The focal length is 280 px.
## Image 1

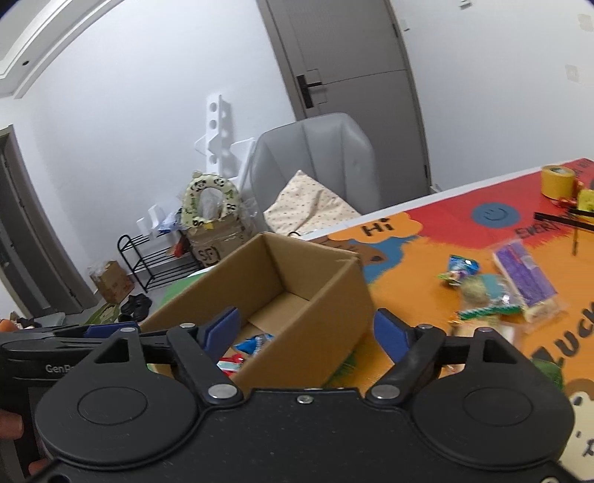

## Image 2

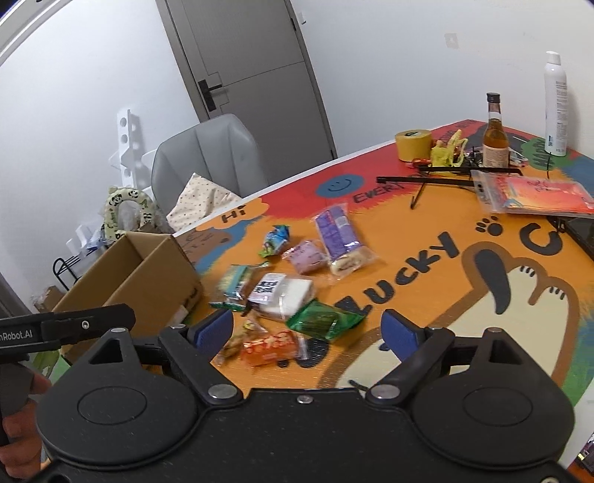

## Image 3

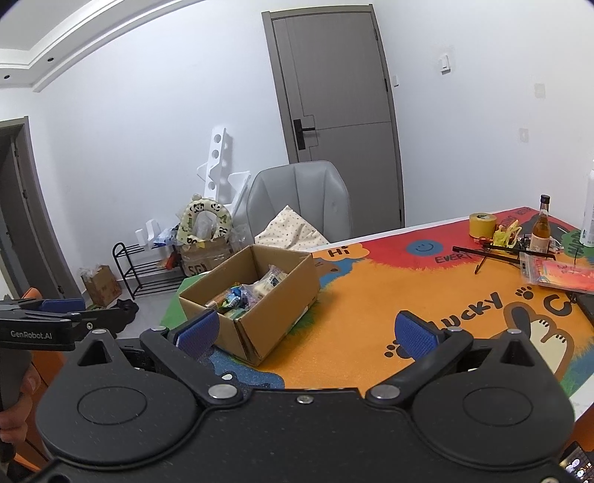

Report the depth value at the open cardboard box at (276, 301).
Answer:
It's roughly 1.4 ft from the lens.
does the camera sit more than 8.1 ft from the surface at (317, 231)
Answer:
no
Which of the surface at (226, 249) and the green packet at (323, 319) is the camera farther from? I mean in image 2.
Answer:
Farther: the surface at (226, 249)
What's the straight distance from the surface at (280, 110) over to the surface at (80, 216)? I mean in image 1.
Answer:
Somewhere around 6.5 ft.
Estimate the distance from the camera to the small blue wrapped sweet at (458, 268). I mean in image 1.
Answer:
Approximately 1.0 ft.
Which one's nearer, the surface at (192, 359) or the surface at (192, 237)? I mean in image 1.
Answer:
The surface at (192, 359) is in front.
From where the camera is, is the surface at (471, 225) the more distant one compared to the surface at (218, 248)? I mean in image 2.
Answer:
no
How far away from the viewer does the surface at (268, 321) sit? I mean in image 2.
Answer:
1.0 ft from the camera.
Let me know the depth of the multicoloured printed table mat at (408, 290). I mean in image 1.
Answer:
Roughly 1.1 ft from the viewpoint.
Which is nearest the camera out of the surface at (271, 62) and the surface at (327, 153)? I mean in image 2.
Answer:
The surface at (271, 62), I think.
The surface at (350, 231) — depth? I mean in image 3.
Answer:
4.0 ft from the camera.
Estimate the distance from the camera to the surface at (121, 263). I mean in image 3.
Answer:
Roughly 7.2 ft from the viewpoint.
